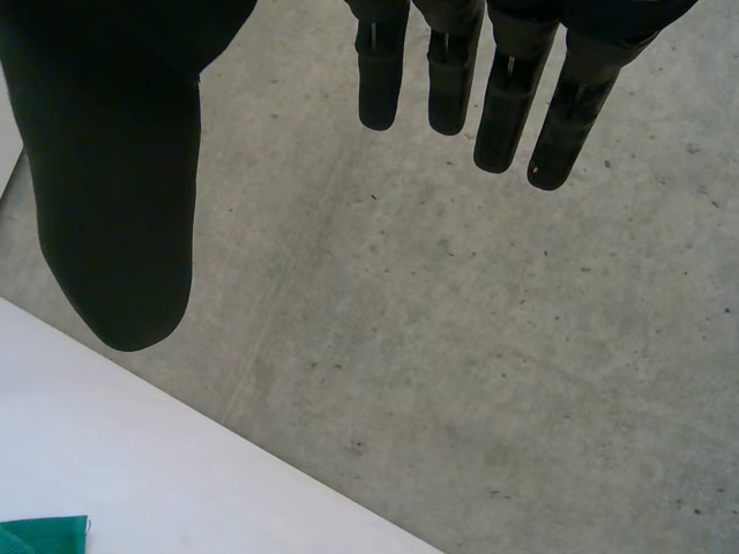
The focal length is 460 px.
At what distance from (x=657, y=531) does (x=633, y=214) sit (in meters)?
0.422

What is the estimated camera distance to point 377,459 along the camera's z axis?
0.671 metres

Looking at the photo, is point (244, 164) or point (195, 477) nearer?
point (195, 477)

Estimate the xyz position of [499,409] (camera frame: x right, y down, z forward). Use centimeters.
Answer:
(18.9, 19.3, 64.2)

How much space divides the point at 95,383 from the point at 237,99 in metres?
0.504

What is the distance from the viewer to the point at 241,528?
49.8 centimetres

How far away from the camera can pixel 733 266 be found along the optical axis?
596 millimetres

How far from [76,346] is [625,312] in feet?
2.828

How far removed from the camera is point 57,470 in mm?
462

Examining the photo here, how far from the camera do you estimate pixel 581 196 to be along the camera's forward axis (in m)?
0.643

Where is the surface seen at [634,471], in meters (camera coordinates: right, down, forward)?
(0.359, 0.265, 0.601)

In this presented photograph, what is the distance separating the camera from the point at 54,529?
369 millimetres

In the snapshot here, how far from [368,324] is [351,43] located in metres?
0.454

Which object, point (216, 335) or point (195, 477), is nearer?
point (195, 477)

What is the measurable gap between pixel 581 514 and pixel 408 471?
0.238 m

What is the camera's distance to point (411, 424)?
2.181ft

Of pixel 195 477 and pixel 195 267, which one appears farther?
pixel 195 267

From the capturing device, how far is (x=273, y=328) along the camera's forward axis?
72.1 centimetres

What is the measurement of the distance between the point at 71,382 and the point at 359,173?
521mm

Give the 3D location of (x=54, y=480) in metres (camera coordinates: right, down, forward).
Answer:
(-0.307, 0.206, 0.446)

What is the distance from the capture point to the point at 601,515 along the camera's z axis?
0.605 m
